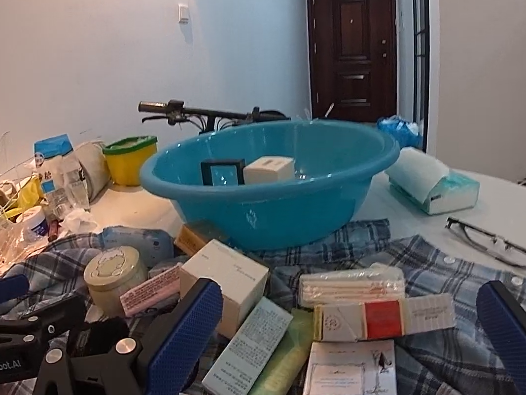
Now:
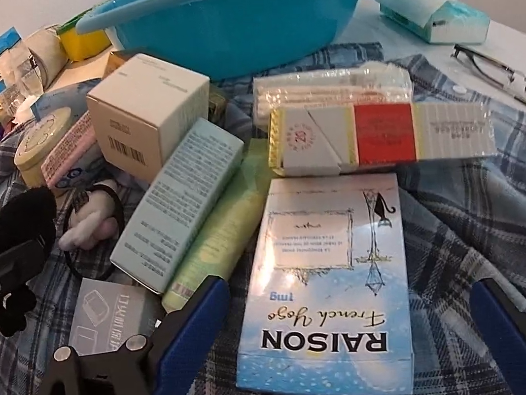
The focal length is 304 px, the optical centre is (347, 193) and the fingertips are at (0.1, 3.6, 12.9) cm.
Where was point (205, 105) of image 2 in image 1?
[265, 287]
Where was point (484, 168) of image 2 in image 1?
[457, 329]
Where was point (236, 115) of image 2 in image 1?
[279, 286]
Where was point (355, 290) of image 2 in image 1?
out of view
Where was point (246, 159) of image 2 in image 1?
[292, 325]
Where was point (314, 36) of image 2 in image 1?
[337, 217]
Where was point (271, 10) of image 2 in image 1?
[305, 205]
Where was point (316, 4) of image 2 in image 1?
[339, 194]
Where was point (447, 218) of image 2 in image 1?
[429, 364]
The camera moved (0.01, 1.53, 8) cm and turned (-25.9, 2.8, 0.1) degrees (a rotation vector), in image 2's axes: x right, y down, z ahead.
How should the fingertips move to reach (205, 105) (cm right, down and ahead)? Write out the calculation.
Same point in image 1: (265, 287)
Lens distortion: too large to triangulate
Estimated depth ≈ 13.6 cm
Right of the camera ≈ -7.1 cm
Down from the camera ≈ -4.4 cm
From the fingertips = (right, down, depth) − fingertips = (-7.1, -4.4, 13.6) − (0.1, 3.6, 12.9) = (-7.2, -8.0, 0.7) cm
Is that point where the fingertips would close? no
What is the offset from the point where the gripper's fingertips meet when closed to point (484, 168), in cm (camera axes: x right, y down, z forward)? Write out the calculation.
Same point in image 1: (457, 329)
Lens distortion: too large to triangulate
Estimated depth ≈ 14.1 cm
Right of the camera ≈ 6.9 cm
Down from the camera ≈ -1.2 cm
From the fingertips = (right, down, depth) − fingertips = (6.9, -1.2, 14.1) − (0.1, 3.6, 12.9) = (6.8, -4.8, 1.2) cm
Is that point where the fingertips would close? no
